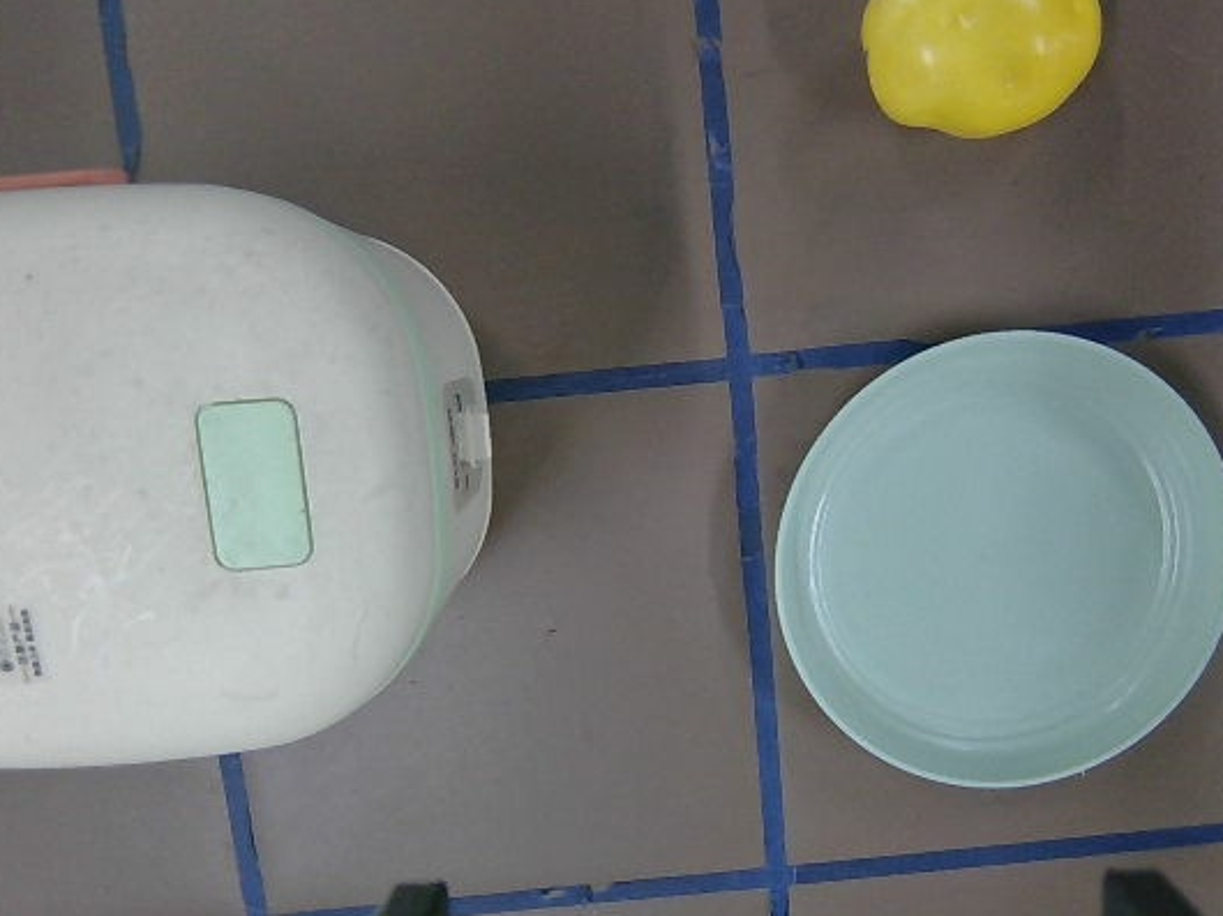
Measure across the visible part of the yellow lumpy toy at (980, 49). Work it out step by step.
True size ≈ 9.1 cm
Endpoints: (864, 49), (1099, 49)
Apparent size = 1099 − 864 = 235 px
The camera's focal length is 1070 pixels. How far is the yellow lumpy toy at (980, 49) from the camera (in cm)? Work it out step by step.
Depth = focal length × true size ÷ apparent size = 1070 × 9.1 ÷ 235 = 41.4 cm
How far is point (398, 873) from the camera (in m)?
0.505
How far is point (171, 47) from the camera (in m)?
0.440
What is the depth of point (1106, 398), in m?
0.460
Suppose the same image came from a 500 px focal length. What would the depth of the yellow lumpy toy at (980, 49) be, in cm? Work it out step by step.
Depth = focal length × true size ÷ apparent size = 500 × 9.1 ÷ 235 = 19.4 cm
